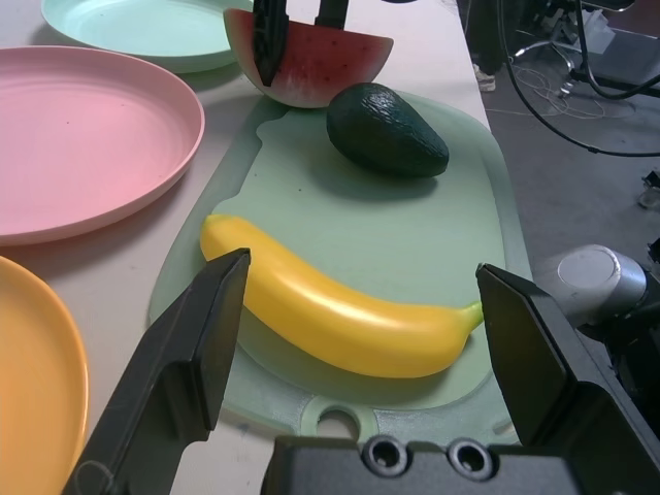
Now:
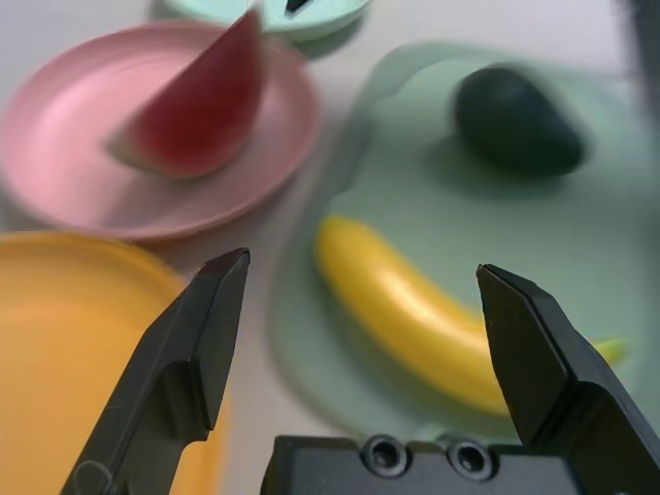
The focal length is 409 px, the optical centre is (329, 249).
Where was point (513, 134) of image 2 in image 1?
[378, 143]
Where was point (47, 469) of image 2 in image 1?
out of view
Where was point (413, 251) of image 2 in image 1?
[297, 244]
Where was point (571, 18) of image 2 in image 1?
[425, 68]
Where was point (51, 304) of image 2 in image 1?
out of view
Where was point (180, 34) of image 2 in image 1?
[64, 57]
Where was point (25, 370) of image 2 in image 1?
out of view
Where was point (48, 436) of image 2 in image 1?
out of view
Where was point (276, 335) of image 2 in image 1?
hidden
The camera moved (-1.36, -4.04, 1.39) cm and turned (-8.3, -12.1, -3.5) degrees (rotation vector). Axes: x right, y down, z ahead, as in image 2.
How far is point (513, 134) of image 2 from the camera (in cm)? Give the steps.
Same point in image 1: (378, 143)
Lens distortion: small
Corrected for the turn = (378, 143) rotated by (8.3, 12.1, 3.5) degrees = (484, 75)
Parallax in y = 75 − 134 = -59 px
Pixels from centre = 75 − 249 = -174 px
Depth = (focal length × move down − pixels from centre × move ahead) / parallax = (409 × (-4.04) − (-174) × 1.39) / (-59) = (-1652.36 − (-241.86)) / (-59) = -1410.5 / (-59) = 23.9 cm
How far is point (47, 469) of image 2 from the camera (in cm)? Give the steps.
Same point in image 1: out of view, so can't triangulate
Depth by eye ≈ 16.7 cm
